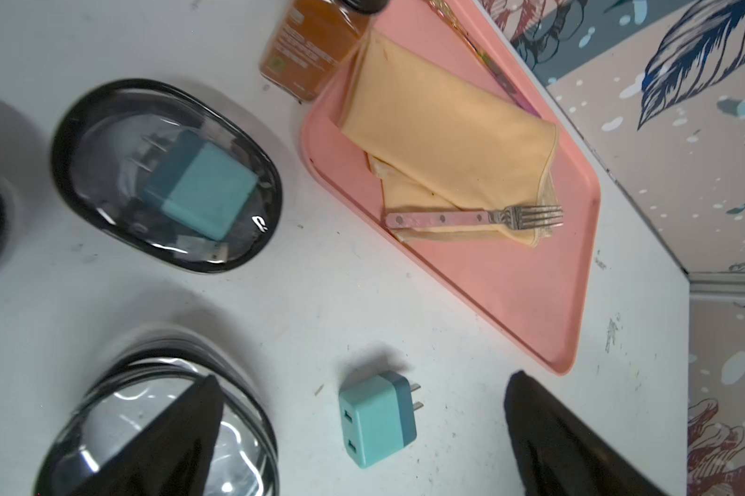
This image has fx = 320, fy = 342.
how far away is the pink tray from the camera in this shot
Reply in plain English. I'd say 34.1 cm.
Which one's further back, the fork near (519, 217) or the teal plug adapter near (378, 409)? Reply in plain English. The fork is further.
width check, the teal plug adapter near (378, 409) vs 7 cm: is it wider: No.
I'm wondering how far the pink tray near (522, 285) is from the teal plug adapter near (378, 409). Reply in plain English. ~21.5 cm
